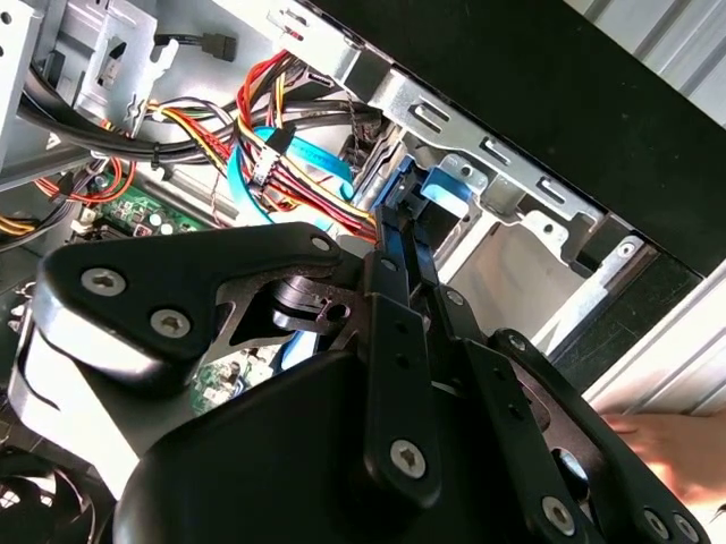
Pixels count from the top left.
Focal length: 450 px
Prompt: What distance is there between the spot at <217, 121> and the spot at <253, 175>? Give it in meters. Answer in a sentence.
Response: The 3D distance between the spot at <217, 121> and the spot at <253, 175> comes to 0.154 m.

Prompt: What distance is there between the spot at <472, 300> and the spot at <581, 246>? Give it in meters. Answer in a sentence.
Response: The 3D distance between the spot at <472, 300> and the spot at <581, 246> comes to 0.139 m.

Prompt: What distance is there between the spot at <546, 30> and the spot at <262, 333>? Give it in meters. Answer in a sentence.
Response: The 3D distance between the spot at <546, 30> and the spot at <262, 333> comes to 0.108 m.

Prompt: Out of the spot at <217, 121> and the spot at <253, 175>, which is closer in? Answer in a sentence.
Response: For the spot at <217, 121> versus the spot at <253, 175>, closer to the camera is the spot at <253, 175>.

